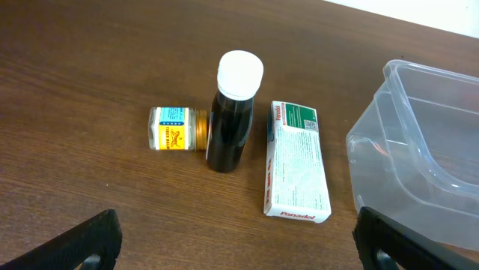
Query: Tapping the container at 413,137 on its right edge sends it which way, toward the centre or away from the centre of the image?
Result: toward the centre
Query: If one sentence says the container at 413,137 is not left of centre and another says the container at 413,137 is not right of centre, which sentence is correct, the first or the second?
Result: the first
